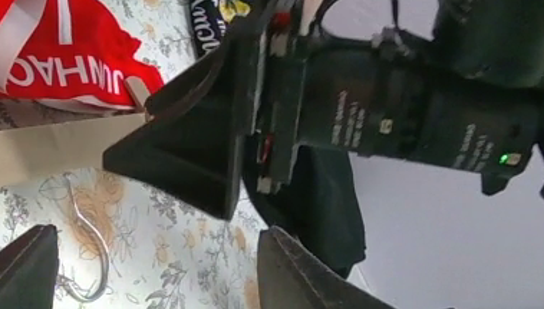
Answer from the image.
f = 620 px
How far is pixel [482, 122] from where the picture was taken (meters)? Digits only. 0.299
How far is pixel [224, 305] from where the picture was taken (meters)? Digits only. 0.498
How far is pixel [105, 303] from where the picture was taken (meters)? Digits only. 0.360
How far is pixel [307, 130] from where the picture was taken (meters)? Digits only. 0.311
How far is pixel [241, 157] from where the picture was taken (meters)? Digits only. 0.302
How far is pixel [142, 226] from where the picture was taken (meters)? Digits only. 0.428
